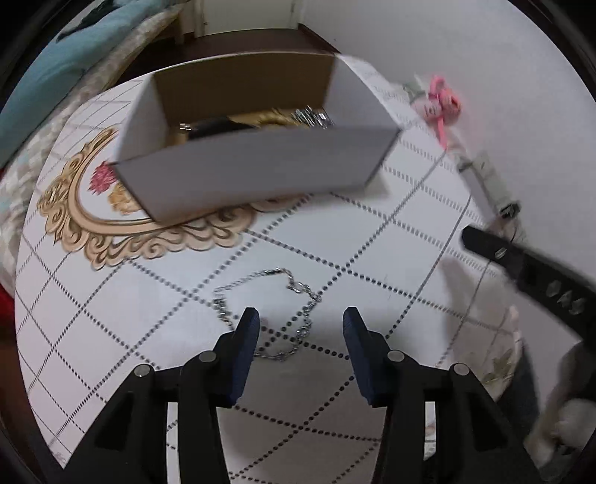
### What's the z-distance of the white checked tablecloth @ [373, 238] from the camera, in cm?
About 17.0cm

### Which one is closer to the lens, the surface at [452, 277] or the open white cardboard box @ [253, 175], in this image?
The open white cardboard box @ [253, 175]

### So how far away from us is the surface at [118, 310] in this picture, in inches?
About 4.9in

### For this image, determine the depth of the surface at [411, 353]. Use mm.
About 144mm

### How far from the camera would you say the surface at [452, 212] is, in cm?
About 19.6cm

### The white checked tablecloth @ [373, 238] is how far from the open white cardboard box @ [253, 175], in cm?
About 9.9cm

